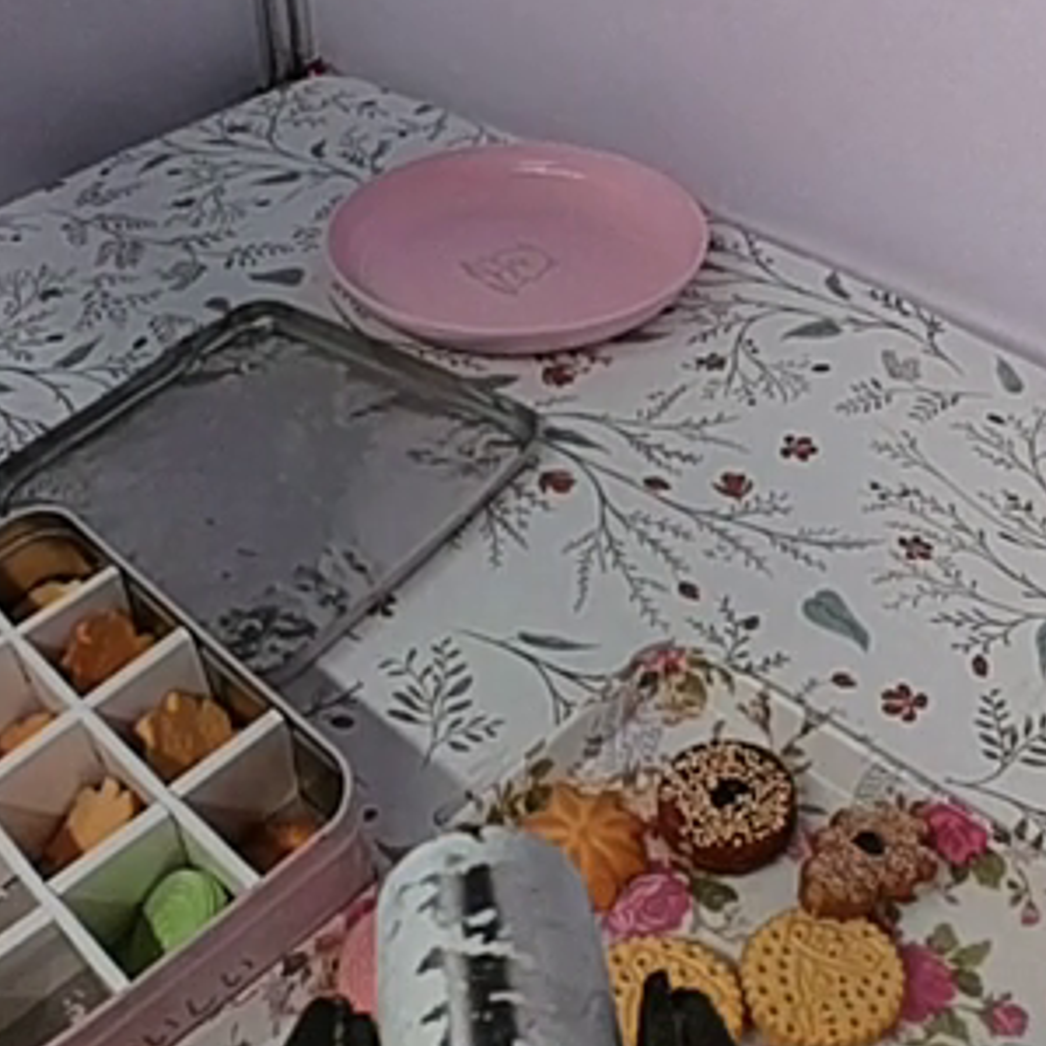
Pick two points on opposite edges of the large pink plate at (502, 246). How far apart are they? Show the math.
Actual span ≈ 19.5 cm
Edge pixels: (330, 248), (704, 248)
Span in the image = 704 - 330 = 374 px
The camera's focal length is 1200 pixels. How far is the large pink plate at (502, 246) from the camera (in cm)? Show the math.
Depth = focal length · actual span / span in the image = 1200 · 19.5 / 374 = 62.6 cm
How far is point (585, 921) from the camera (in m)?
0.088
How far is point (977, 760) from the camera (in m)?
0.377
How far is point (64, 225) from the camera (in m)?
0.694
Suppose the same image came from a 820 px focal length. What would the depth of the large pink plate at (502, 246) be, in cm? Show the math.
Depth = focal length · actual span / span in the image = 820 · 19.5 / 374 = 42.8 cm
